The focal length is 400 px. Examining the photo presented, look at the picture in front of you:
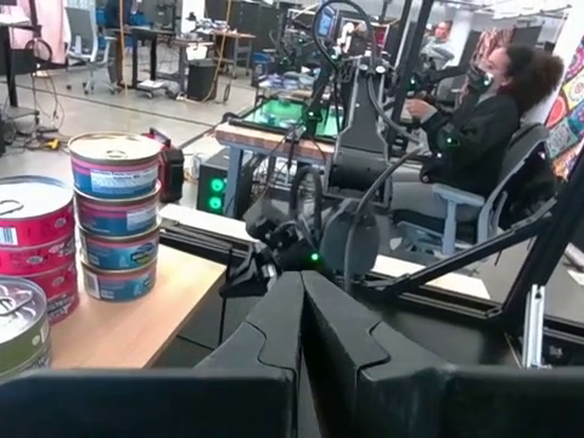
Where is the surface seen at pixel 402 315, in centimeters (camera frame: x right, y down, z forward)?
(20.1, 17.8, 73.5)

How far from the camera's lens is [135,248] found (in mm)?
392

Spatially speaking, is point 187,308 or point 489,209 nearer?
point 187,308

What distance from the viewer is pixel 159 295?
0.442m

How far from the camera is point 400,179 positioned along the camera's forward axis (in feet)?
6.866

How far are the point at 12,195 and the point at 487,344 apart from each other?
0.734 metres

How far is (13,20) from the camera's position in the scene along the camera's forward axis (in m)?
3.321

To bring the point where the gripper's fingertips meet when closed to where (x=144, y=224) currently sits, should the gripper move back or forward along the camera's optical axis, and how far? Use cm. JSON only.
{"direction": "forward", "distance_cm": 27.7}

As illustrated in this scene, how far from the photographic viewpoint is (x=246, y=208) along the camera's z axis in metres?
2.364

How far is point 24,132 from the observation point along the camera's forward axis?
3390 millimetres

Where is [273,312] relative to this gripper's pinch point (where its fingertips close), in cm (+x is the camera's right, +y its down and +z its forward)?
(-0.7, -0.2, -3.2)

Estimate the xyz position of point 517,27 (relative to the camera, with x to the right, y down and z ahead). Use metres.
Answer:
(2.382, -2.029, 4.308)

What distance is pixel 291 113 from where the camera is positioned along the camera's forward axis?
6.921ft

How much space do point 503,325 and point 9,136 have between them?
3893 millimetres

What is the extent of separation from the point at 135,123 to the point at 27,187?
160.23 inches

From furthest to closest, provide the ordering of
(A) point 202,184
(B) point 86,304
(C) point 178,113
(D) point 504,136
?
1. (C) point 178,113
2. (A) point 202,184
3. (D) point 504,136
4. (B) point 86,304

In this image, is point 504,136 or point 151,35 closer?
point 504,136

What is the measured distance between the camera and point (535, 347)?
663 mm

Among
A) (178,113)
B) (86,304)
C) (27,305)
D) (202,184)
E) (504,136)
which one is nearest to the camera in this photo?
(27,305)

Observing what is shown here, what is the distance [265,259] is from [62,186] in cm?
24.3

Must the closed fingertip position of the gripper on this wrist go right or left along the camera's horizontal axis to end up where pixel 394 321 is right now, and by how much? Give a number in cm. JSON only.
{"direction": "right", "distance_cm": 18.0}

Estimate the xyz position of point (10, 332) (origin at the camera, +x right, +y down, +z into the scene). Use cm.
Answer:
(-21.0, 8.5, 27.8)

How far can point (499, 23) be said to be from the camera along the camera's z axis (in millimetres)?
4380

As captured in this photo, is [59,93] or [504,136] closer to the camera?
[504,136]

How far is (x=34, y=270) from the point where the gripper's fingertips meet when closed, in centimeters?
30.6

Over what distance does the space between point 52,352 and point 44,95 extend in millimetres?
4996

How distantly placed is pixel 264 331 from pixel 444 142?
1.920 m
